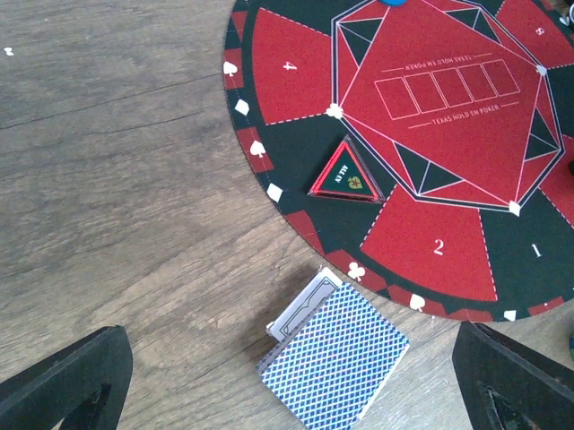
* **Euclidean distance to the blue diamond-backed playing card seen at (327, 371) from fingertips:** 6 in
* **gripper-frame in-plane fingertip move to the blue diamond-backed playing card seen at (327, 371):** 1 in to the right; 5 in down
